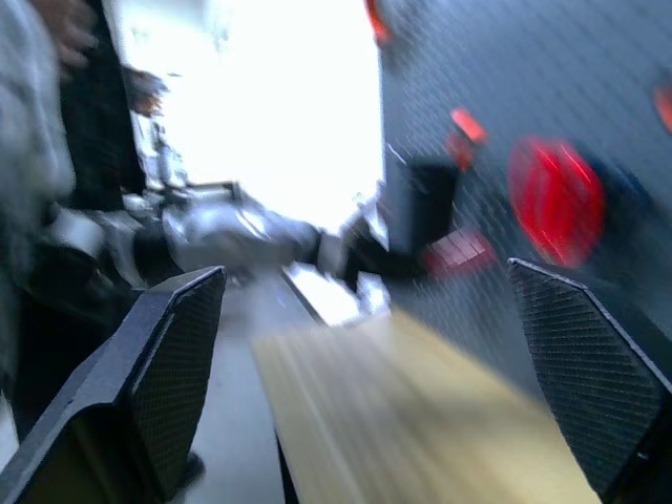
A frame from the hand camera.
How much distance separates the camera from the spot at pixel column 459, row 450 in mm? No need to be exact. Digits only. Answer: 419
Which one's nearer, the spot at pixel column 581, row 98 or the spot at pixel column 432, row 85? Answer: spot at pixel column 581, row 98
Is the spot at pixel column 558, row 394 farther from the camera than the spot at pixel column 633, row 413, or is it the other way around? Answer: spot at pixel column 558, row 394
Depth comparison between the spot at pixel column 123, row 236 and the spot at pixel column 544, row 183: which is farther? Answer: spot at pixel column 123, row 236
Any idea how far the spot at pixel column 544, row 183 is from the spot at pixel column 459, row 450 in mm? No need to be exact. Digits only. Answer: 277
